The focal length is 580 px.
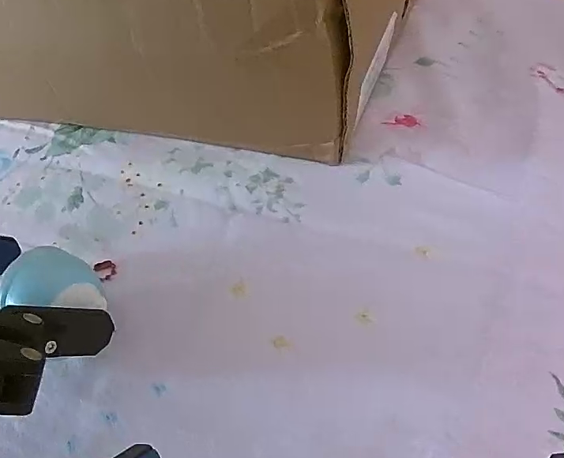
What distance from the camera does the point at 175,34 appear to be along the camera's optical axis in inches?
9.85

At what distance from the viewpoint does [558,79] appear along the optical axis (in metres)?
0.321

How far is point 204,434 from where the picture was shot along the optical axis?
0.697ft

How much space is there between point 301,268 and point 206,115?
0.307 feet

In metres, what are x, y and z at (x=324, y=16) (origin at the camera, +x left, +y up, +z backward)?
(-0.015, 0.083, -0.220)

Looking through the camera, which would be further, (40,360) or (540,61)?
(540,61)

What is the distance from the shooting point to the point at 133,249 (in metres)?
0.274

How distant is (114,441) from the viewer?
0.216m

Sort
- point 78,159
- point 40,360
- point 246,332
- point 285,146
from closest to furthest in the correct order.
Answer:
point 40,360 < point 246,332 < point 285,146 < point 78,159

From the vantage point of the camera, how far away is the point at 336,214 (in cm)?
27.1

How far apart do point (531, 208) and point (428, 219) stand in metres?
0.051

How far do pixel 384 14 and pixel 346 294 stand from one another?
0.145 metres

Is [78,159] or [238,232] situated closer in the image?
[238,232]

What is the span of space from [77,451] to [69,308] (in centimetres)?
5.7

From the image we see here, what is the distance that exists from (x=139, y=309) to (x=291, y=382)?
0.254 ft

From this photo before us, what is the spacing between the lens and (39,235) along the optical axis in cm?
29.0

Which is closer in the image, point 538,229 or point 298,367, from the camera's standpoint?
point 298,367

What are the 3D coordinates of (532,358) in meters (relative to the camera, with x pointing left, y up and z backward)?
(-0.099, -0.050, -0.214)

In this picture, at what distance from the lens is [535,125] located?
29.7 centimetres

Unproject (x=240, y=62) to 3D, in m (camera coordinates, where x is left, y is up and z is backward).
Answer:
(0.019, 0.074, -0.253)

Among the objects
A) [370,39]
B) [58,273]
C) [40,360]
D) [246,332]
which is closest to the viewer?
[40,360]

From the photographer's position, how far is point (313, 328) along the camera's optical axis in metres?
0.236

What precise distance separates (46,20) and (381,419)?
0.243 m
